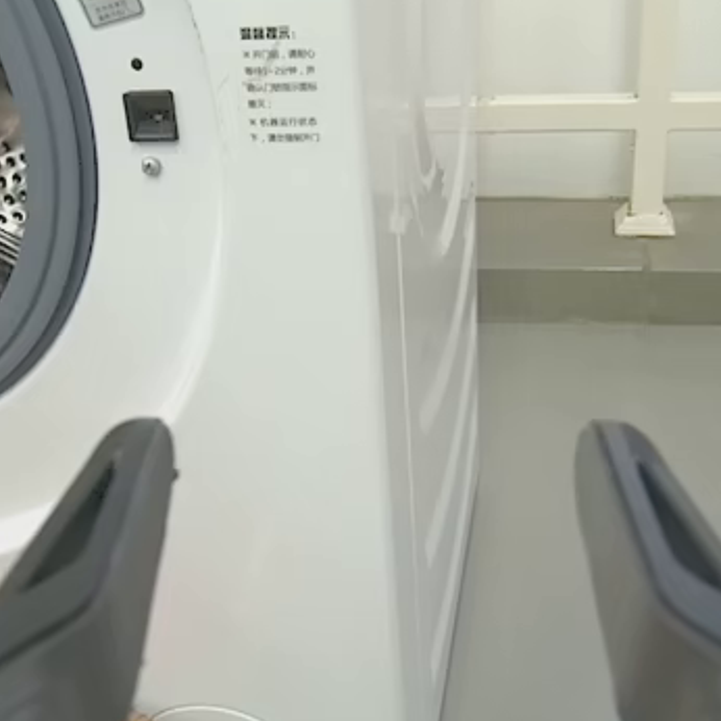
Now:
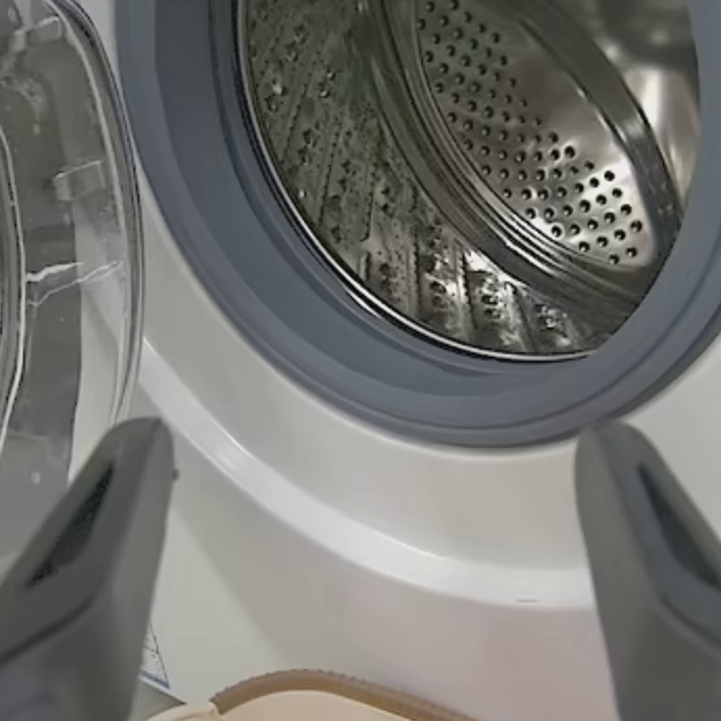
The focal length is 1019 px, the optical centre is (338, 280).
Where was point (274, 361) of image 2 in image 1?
out of view
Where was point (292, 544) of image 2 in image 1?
out of view
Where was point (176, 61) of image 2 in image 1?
out of view
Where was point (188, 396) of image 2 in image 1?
out of view
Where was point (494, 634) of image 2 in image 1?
out of view
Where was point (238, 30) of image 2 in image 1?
out of view
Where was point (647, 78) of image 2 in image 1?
hidden
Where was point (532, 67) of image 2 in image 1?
out of view
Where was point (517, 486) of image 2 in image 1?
out of view
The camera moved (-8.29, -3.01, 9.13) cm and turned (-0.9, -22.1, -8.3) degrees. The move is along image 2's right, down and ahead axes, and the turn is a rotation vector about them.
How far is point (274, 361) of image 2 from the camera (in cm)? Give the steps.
Match in image 1: out of view, so can't triangulate
Depth by eye ≈ 55.1 cm
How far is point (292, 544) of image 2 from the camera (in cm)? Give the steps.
Match in image 1: out of view, so can't triangulate
Depth by eye ≈ 57.3 cm
